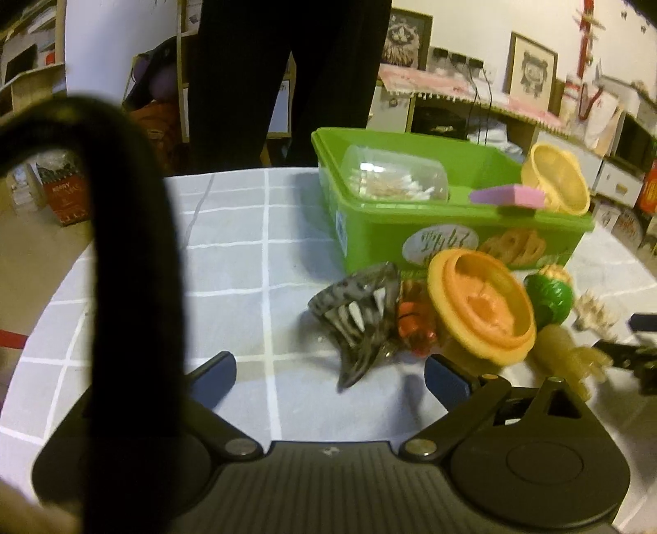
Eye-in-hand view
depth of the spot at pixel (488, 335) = 14.1 centimetres
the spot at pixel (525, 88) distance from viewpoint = 96.4 centimetres
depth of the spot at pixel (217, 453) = 5.8 centimetres
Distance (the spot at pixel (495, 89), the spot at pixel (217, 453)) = 138.1 centimetres
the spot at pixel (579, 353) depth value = 13.0 centimetres
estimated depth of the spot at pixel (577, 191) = 21.6 centimetres
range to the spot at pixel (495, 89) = 91.7 centimetres
